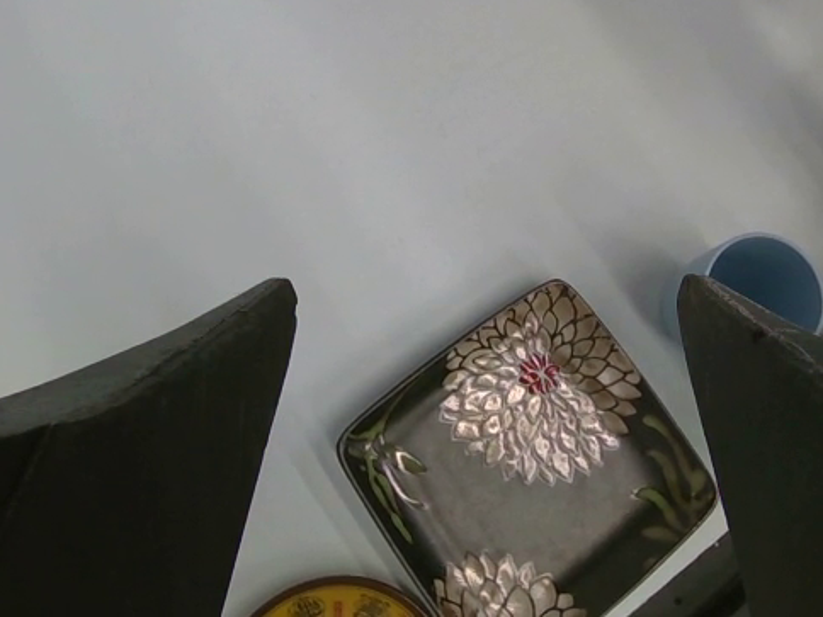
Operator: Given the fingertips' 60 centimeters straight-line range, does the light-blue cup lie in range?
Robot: Yes
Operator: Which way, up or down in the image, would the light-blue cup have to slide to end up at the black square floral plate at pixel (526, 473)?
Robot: Down
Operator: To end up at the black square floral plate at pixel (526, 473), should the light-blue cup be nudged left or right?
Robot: Left
